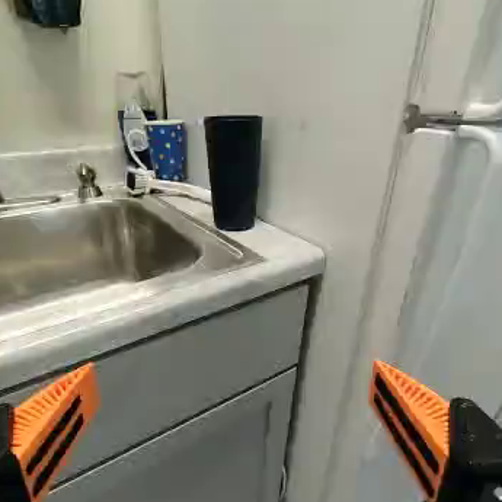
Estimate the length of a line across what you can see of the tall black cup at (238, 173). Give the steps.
Real size: about 7.7 cm
Edge pixels: (208, 173), (259, 173)
Apparent size = 259 - 208 = 51 px
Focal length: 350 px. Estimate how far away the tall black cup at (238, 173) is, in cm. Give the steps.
Distance = focal length * real size / apparent size = 350 * 7.7 / 51 = 52.8 cm
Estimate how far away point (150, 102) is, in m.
0.800
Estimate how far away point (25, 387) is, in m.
0.335
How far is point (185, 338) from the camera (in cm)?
42.0
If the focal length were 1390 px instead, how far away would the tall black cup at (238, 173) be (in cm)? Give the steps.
Distance = focal length * real size / apparent size = 1390 * 7.7 / 51 = 209.9 cm
